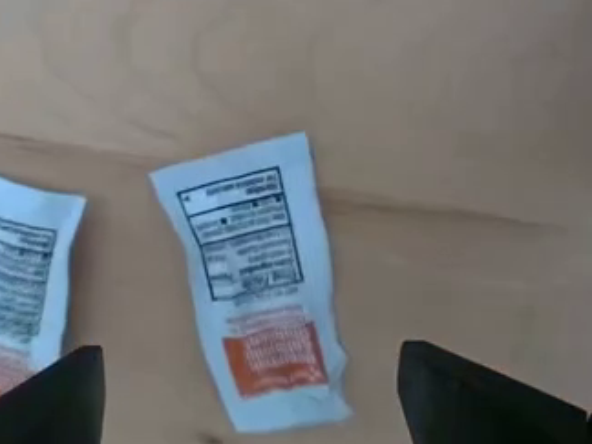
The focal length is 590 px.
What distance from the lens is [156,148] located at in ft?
0.39

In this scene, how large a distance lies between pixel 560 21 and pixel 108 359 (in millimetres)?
111

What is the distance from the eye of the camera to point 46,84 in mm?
114

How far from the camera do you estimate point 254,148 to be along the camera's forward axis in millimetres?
119

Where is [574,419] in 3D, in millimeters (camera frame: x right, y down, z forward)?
(34, 24, 78)

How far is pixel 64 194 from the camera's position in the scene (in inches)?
4.66

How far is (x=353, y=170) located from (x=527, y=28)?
0.04m

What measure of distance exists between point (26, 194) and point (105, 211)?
0.02 meters

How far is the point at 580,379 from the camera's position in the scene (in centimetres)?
13.3

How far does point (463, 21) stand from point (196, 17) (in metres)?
0.05

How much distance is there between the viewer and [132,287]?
0.403 ft

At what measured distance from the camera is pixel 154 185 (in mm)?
119

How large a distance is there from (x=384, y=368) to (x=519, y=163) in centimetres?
4.9

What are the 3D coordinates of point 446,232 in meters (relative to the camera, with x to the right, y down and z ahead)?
(0.030, 0.002, 0.126)

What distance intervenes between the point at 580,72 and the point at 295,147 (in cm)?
5.4

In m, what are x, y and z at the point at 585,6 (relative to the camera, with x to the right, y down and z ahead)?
(0.052, -0.039, 0.120)

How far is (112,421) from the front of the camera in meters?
0.13

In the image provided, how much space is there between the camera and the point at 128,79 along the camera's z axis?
0.12 meters
